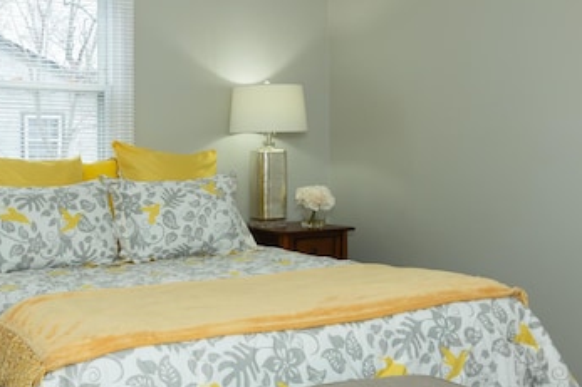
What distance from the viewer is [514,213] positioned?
3.98 meters

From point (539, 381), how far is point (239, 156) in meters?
2.43

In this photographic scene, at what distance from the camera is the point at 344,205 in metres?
5.04

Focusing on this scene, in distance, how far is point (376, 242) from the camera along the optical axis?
4.80 m

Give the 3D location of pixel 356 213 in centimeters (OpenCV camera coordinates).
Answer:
(38, 12, 494)

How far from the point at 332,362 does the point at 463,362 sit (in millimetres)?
502

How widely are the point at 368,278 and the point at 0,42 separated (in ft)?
7.53

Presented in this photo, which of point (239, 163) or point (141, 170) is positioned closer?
point (141, 170)

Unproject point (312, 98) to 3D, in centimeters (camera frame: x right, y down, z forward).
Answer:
(13, -59, 506)

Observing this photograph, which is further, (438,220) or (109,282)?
(438,220)

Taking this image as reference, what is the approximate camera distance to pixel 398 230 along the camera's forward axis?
4643 mm

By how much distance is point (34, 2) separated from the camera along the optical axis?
4069 millimetres

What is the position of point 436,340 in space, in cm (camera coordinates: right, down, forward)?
(44, 45, 256)

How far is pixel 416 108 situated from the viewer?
177 inches

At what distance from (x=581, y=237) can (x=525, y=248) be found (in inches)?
11.7

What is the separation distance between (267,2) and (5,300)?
9.19 feet

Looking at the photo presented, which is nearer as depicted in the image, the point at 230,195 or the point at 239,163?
the point at 230,195

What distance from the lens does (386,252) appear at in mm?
4722

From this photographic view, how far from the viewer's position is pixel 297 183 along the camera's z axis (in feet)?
16.4

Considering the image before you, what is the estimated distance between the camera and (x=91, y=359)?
6.52 feet

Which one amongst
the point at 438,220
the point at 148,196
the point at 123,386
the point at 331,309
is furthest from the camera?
the point at 438,220

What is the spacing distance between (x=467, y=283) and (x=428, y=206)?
1.68 metres

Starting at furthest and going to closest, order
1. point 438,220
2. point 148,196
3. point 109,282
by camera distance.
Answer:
point 438,220 > point 148,196 > point 109,282
